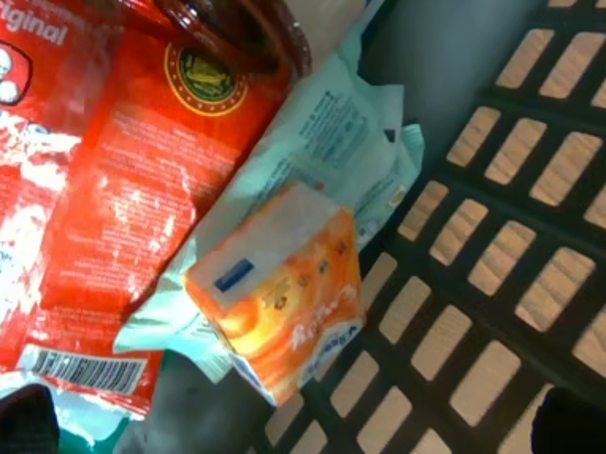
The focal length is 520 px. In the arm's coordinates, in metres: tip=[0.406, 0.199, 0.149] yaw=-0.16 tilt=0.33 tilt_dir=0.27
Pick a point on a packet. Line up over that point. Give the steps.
Packet: pixel (275, 284)
Where the gripper would land: (230, 296)
Error right in the image ≈ 0.013 m
Error up in the image ≈ 0.001 m
Image right, in the arm's axes = (cos(yaw), sin(yaw)) = (cos(-0.16), sin(-0.16)) = (0.987, -0.159)
Image up, in the arm's axes = (-sin(yaw), cos(yaw)) = (0.159, 0.987)
Move = error right × image right + error up × image up = 0.013 × (0.987, -0.159) + 0.001 × (0.159, 0.987) = (0.013, -0.001) m
New position = tip + move = (0.406, 0.199) + (0.013, -0.001) = (0.419, 0.198) m
Length of the move = √(0.013² + (-0.001)²) = 0.013 m
Already lined up (within 0.02 m)? 0.013 < 0.02, so yes
